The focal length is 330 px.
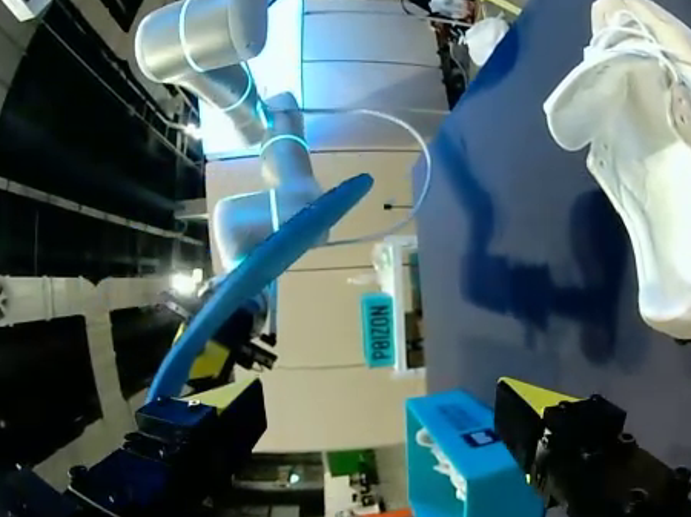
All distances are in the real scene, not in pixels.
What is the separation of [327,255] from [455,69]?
175.9cm

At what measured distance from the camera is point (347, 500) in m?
4.82

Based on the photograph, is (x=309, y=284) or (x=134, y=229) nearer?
(x=309, y=284)

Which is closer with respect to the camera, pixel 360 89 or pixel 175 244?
pixel 360 89

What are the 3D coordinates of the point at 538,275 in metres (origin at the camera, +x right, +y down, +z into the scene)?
(0.266, 0.024, 0.394)

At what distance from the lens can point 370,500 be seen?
4.79 meters

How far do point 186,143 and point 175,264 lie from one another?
2476 mm

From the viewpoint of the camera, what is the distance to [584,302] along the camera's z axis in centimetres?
29.8

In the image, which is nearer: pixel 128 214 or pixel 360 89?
pixel 360 89

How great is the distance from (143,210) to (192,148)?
6.459ft

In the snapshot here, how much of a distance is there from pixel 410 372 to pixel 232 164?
1733mm

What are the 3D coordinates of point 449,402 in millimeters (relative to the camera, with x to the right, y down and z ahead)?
(211, 304, 607)

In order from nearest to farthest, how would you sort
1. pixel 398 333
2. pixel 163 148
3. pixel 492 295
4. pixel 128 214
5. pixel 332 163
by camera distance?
pixel 492 295 → pixel 398 333 → pixel 332 163 → pixel 128 214 → pixel 163 148

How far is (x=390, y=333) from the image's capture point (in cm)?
177.1

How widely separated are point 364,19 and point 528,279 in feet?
8.76

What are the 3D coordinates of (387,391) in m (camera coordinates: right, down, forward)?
(0.321, 1.072, 2.435)

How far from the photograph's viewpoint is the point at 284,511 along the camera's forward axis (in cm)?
477.7

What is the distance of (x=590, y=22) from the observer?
207mm

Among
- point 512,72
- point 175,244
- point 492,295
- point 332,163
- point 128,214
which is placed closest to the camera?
point 512,72

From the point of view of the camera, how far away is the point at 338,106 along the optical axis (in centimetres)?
220.1

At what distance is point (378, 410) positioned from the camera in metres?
2.44

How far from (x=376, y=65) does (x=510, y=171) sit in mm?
2223

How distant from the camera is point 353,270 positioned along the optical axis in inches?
90.71
